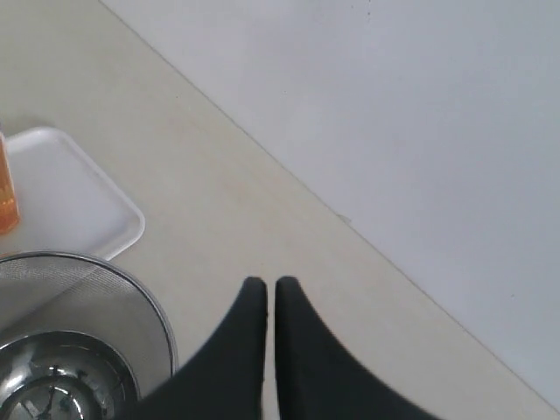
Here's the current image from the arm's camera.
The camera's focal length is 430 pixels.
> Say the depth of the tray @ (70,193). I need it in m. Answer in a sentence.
The camera is separated from the tray @ (70,193) by 0.512 m.
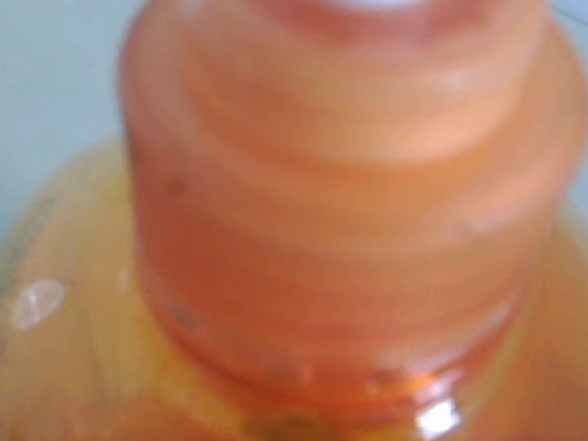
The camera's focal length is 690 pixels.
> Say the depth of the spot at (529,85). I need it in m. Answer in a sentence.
The camera is separated from the spot at (529,85) by 0.367 m.
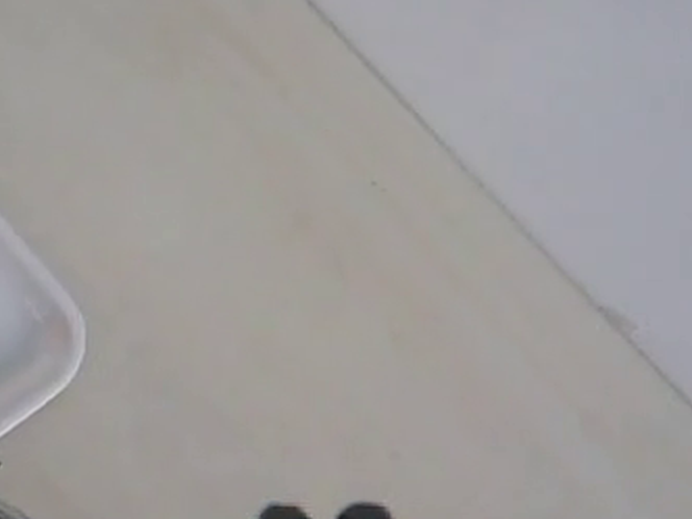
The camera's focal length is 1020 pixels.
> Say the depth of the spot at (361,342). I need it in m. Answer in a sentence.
The camera is separated from the spot at (361,342) by 0.506 m.
